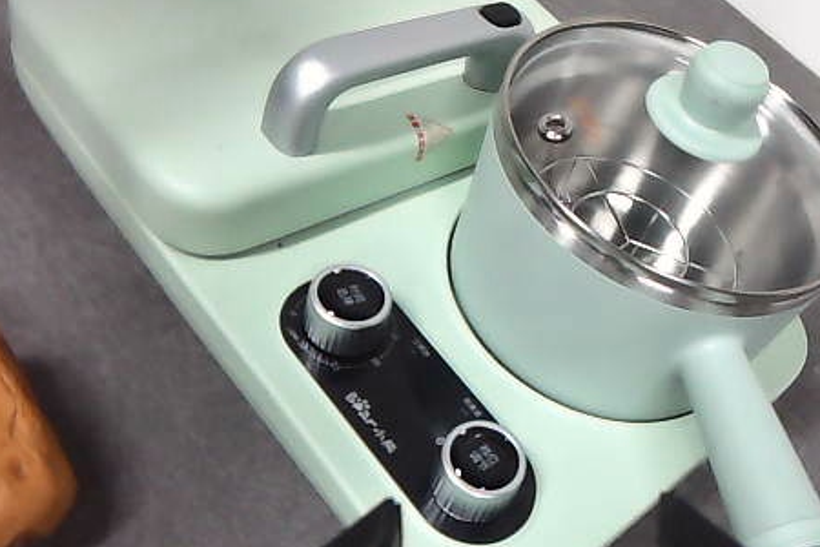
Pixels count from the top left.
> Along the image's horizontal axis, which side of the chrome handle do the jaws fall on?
right
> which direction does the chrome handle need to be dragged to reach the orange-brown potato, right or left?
left
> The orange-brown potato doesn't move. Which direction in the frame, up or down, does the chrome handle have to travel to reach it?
down
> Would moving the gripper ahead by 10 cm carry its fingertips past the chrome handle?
no
